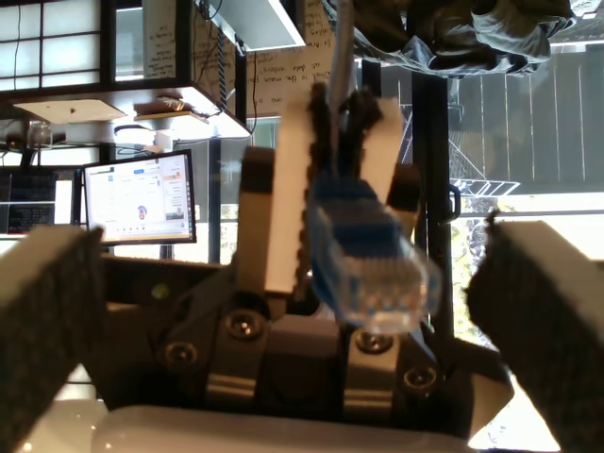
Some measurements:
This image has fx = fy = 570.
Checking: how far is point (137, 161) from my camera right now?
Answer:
2.17 m.
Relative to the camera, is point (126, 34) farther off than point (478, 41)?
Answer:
Yes.
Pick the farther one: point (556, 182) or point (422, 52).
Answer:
Point (556, 182).
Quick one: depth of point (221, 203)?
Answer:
2.73 m.
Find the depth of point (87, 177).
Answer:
2.26 m.
